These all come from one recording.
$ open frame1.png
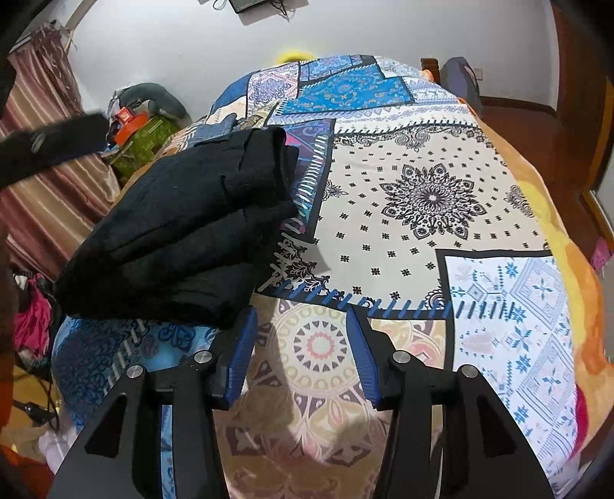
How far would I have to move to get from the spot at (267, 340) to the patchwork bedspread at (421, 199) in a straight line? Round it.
About 0.19 m.
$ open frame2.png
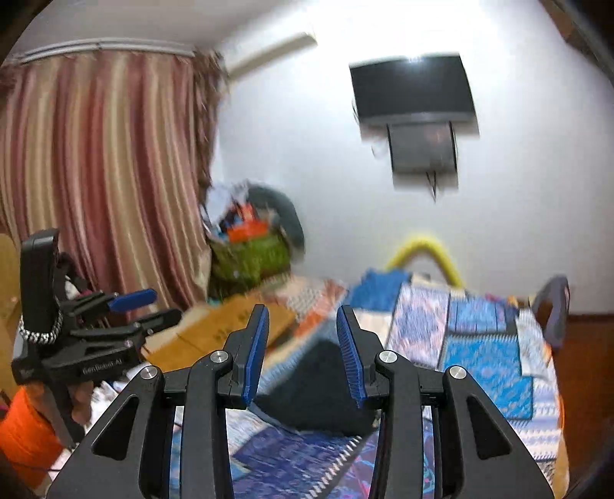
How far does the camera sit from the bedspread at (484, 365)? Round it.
About 0.40 m.
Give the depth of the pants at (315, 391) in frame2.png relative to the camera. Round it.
About 0.43 m.
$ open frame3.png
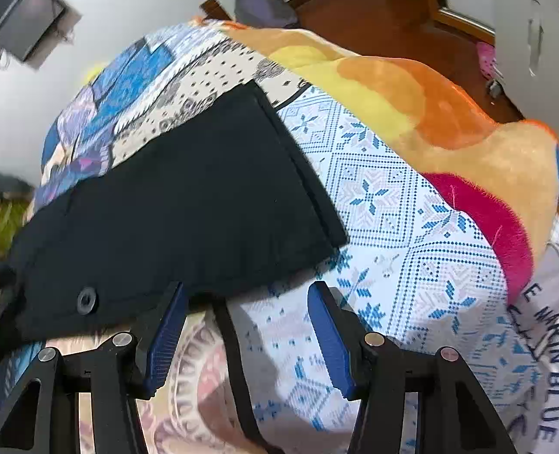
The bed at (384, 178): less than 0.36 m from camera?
Yes.
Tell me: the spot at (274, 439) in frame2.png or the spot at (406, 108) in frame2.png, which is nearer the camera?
The spot at (274, 439) in frame2.png.
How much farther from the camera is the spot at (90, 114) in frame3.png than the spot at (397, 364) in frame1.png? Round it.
0.50 m.
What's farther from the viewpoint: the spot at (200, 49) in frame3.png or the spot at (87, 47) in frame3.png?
The spot at (87, 47) in frame3.png.
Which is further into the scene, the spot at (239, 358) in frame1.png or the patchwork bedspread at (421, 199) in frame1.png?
The patchwork bedspread at (421, 199) in frame1.png.
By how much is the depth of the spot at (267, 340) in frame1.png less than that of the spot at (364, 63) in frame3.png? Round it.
0.07 m.
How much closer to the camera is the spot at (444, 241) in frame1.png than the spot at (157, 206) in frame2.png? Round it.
1.27 m.
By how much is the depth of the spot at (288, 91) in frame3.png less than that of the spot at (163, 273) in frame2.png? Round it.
1.28 m.
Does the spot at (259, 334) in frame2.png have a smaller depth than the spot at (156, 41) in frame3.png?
Yes.
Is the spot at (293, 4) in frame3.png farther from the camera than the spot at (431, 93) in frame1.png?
Yes.
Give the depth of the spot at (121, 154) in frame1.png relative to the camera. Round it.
About 1.23 m.
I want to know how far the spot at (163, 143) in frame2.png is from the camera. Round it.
About 1.43 m.
